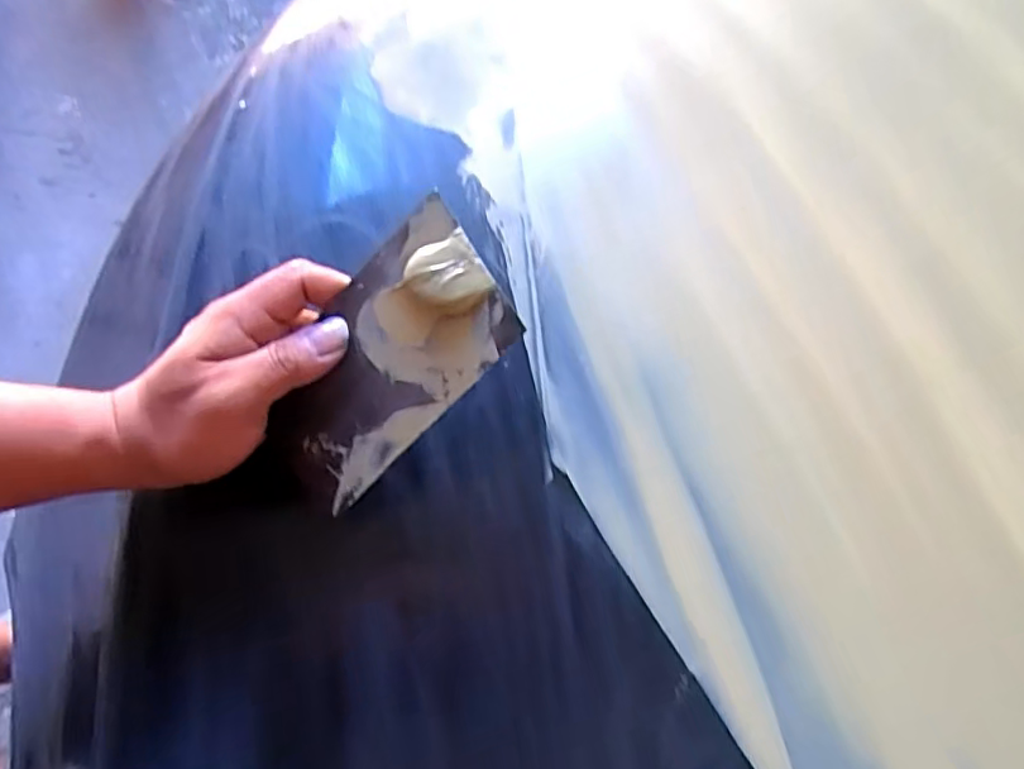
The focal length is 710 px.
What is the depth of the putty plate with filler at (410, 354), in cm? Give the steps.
Opposite edges: (480, 257), (287, 464)
Actual size ≈ 12.9 cm
Size in pixels = √((480 - 287)² + (464 - 257)²) = 283 px
Depth = focal length · actual size / size in pixels = 710 · 12.9 / 283 = 32.4 cm
